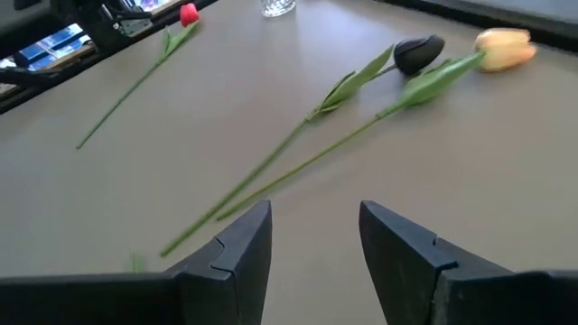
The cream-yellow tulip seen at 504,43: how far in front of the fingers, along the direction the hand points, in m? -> 0.18 m
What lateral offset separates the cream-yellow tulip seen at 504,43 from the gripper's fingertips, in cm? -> right by 17 cm
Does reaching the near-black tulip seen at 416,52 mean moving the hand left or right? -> right
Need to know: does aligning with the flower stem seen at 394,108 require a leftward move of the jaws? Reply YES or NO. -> NO
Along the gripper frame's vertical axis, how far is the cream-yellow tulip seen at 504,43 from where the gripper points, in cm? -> up by 6 cm
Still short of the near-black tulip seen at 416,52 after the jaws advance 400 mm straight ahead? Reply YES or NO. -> NO
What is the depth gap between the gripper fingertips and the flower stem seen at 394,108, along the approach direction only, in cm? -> 17 cm
